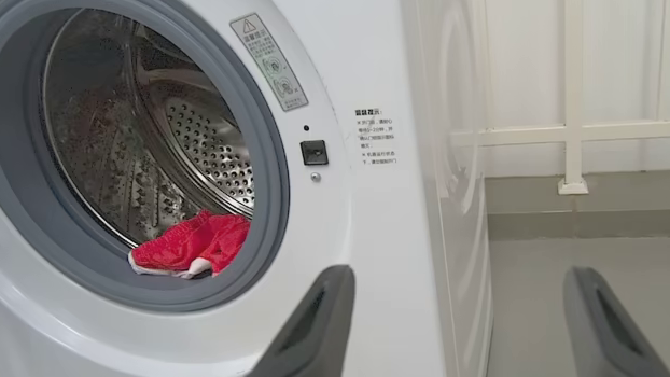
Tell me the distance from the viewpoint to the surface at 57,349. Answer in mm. About 672 millimetres
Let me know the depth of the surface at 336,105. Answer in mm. About 444 millimetres
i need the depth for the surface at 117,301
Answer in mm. About 642 millimetres
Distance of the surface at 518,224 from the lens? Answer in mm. About 1266 millimetres
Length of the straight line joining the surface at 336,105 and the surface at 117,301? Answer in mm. About 370 millimetres
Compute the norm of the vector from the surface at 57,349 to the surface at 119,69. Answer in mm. About 432 millimetres
